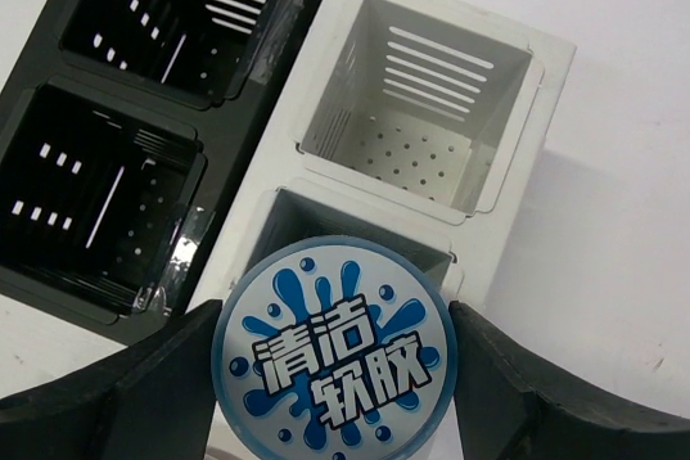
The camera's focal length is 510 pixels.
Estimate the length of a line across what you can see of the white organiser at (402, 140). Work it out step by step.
Real size ≈ 10.4 cm
Edges: (266, 131), (512, 221)
Size in pixels = sqrt((512 - 266)^2 + (221 - 131)^2) = 262 px
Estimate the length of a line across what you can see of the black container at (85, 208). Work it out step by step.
Real size ≈ 10.6 cm
Edges: (21, 57), (249, 157)
Size in pixels = sqrt((249 - 21)^2 + (157 - 57)^2) = 249 px
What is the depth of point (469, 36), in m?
0.211
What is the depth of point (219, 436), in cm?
31.1
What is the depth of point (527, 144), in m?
0.202
